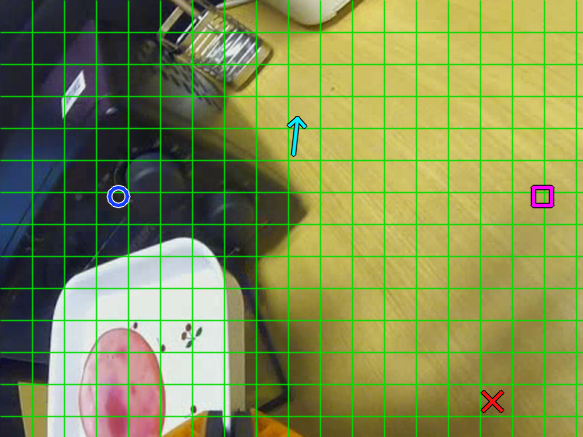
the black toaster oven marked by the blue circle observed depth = 9.7 inches
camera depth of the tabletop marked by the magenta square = 9.6 inches
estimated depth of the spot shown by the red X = 8.8 inches
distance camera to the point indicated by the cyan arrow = 16.1 inches
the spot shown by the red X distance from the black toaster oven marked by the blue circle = 10.7 inches
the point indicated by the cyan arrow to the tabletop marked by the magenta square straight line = 9.6 inches
